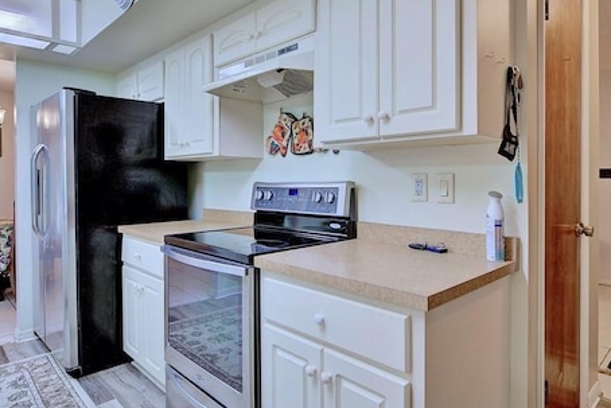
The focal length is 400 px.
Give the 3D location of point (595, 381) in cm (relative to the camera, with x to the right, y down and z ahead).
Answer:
(154, 94, 219)

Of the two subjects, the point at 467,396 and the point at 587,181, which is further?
the point at 587,181

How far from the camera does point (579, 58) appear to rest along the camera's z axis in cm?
197

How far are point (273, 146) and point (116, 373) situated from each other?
170 cm

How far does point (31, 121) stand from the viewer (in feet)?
9.69

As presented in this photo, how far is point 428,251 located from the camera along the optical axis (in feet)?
5.43

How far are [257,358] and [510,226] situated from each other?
1.08 m

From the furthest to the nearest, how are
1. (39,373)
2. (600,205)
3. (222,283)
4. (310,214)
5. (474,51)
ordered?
(600,205) > (39,373) > (310,214) > (222,283) > (474,51)

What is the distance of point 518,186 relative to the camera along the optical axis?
1448mm

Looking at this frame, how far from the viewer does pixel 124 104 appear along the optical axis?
2628mm

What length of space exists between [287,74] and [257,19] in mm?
347

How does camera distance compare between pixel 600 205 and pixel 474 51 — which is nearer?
pixel 474 51

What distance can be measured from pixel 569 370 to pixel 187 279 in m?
1.85

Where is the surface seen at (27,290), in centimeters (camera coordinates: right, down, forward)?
(-213, 65, 312)

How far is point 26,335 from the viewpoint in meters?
3.12

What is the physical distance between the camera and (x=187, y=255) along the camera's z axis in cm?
191

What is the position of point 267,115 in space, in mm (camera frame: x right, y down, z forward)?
(-242, -563, 2504)

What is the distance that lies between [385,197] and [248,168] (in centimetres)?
107

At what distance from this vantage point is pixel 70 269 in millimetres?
2457

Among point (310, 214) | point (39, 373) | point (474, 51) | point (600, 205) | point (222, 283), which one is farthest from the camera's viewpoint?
point (600, 205)

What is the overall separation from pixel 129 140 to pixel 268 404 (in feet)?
6.29

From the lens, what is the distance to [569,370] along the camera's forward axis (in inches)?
75.9
